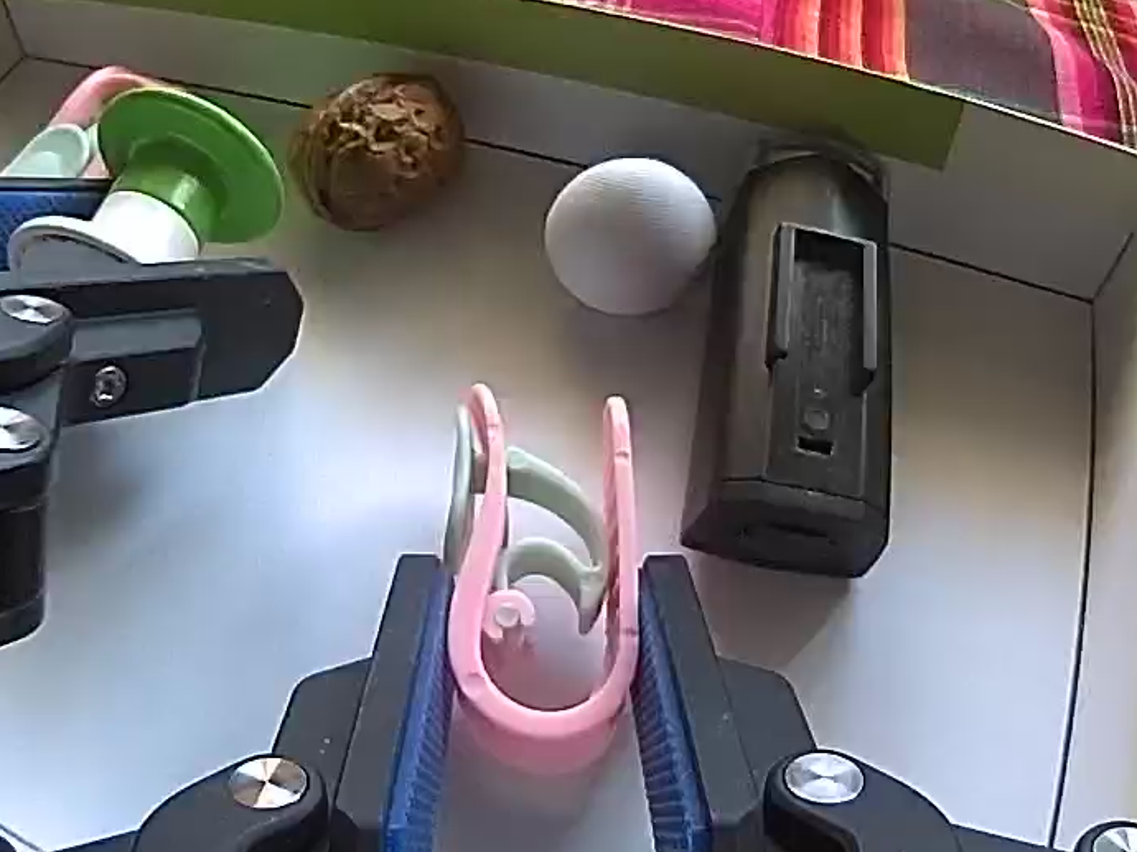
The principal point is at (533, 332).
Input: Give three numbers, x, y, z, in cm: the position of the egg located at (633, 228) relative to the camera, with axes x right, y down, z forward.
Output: (1.5, -1.5, 14.6)
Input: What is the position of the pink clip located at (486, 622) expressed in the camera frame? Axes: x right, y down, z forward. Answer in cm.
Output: (-0.5, 3.2, 11.1)
